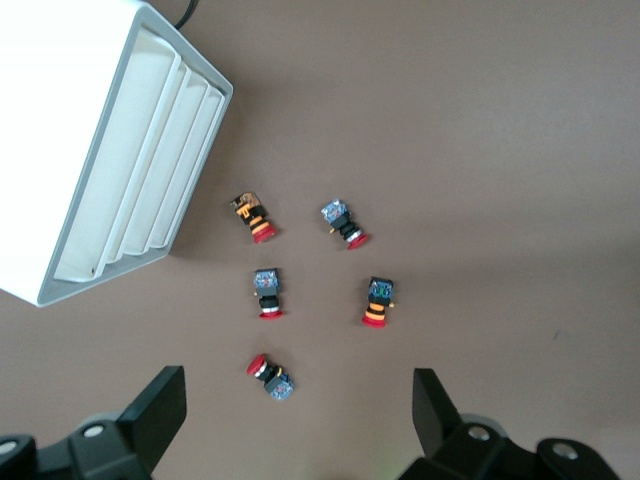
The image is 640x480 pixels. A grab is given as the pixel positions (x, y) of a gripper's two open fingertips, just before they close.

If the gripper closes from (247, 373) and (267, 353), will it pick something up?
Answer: Yes

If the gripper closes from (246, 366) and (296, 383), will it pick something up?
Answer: Yes

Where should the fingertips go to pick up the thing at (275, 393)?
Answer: [[258, 390], [289, 361]]

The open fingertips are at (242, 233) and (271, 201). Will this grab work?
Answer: Yes

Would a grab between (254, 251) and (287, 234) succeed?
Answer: No

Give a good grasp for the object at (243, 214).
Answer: [[242, 224], [268, 207]]

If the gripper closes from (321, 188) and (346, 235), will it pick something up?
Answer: No

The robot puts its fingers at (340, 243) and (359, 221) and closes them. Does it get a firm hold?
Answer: Yes

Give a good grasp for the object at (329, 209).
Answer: [[331, 234], [358, 214]]

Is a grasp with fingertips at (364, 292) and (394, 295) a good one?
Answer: Yes

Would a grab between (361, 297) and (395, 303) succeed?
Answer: Yes

